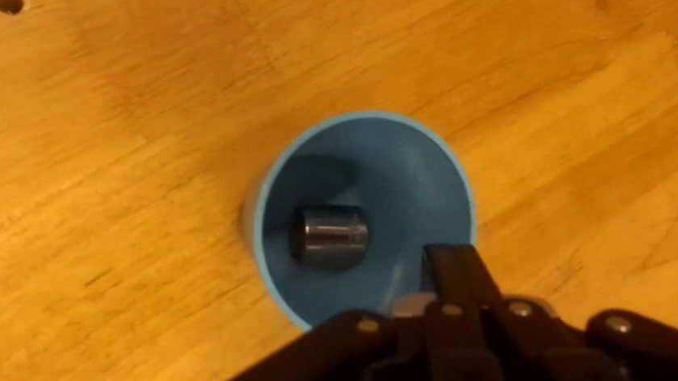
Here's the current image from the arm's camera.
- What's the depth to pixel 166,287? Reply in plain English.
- I'd estimate 24.7 cm.
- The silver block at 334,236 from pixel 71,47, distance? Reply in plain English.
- It's about 12.4 cm.
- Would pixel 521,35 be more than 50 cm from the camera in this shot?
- no
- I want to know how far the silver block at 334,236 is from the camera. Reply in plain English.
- Approximately 23.2 cm.
